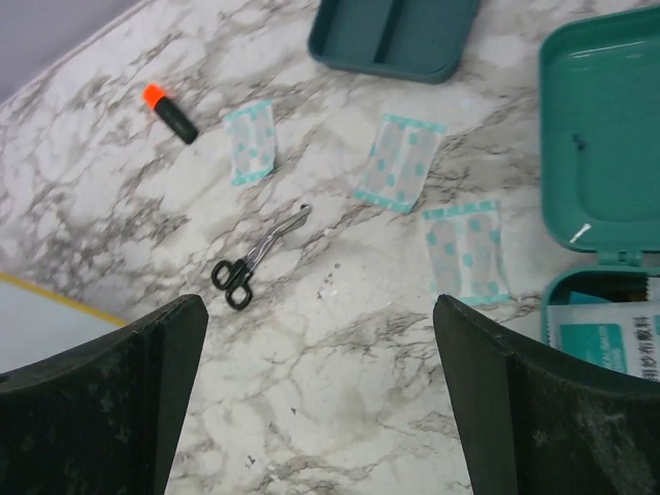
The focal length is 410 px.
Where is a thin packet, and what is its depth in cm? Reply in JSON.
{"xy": [615, 335], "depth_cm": 23.8}
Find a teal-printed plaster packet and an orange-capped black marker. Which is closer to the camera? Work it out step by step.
Teal-printed plaster packet: at (406, 143), depth ~ 38.7 cm
Orange-capped black marker: at (157, 98), depth ~ 51.8 cm
Comparison: 38.7 < 51.8
Closer to the camera: teal-printed plaster packet
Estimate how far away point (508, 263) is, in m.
0.342
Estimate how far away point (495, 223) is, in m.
0.348
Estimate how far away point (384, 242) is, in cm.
39.0
